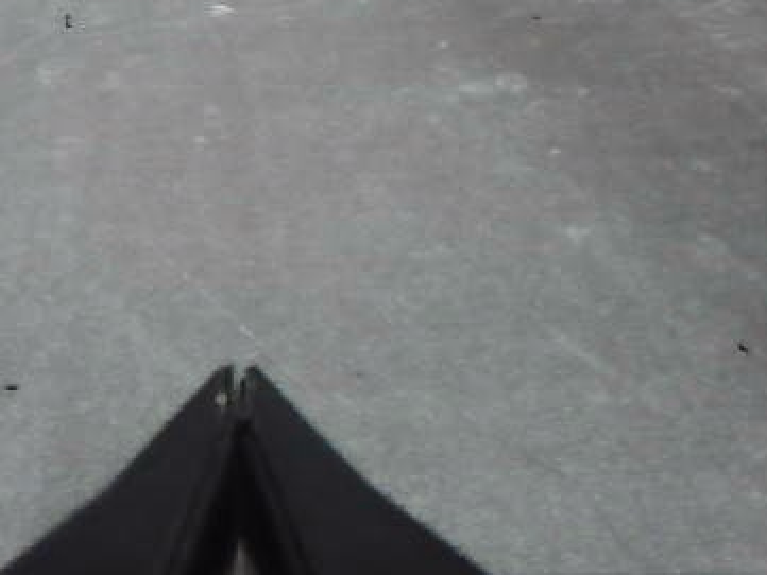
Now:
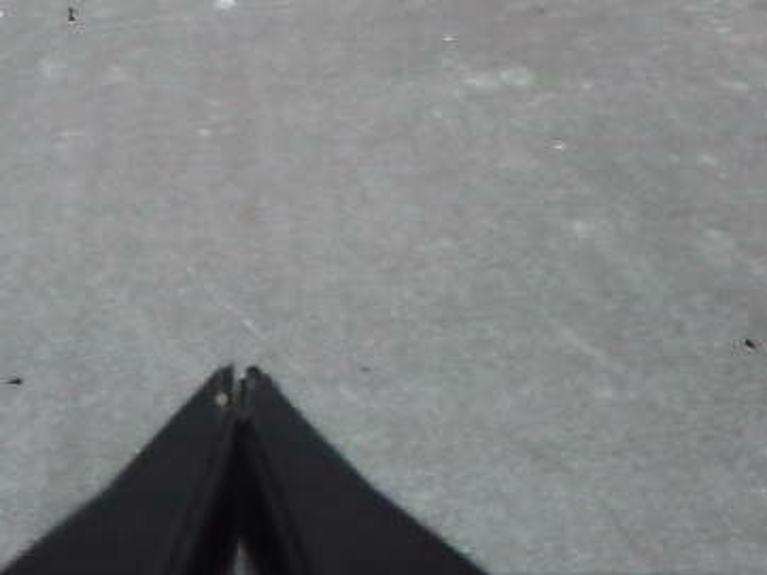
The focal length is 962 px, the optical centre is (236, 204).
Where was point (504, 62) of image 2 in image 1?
[499, 68]
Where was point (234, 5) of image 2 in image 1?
[231, 12]
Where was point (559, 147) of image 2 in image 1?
[554, 152]
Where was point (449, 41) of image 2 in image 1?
[444, 47]
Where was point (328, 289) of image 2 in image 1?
[323, 295]
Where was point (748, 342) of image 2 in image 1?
[742, 347]
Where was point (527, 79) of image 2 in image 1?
[523, 85]
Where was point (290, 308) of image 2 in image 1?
[285, 314]
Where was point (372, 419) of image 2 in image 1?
[367, 424]
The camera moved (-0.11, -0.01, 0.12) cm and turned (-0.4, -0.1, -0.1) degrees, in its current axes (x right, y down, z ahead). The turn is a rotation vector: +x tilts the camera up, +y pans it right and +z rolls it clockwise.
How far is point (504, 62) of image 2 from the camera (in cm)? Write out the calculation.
Same point in image 1: (499, 68)
Lens distortion: small
With the camera's turn undone = (499, 68) rotated by (0.4, 0.1, 0.1) degrees = (501, 62)
Parallax in x = 501 - 504 = -3 px, too small to triangulate
Depth ≈ 43.3 cm
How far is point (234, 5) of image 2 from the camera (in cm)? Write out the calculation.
Same point in image 1: (231, 12)
Lens distortion: small
With the camera's turn undone = (231, 12) rotated by (0.4, 0.1, 0.1) degrees = (233, 5)
Parallax in x = 233 - 234 = -1 px, too small to triangulate
Depth ≈ 47.6 cm
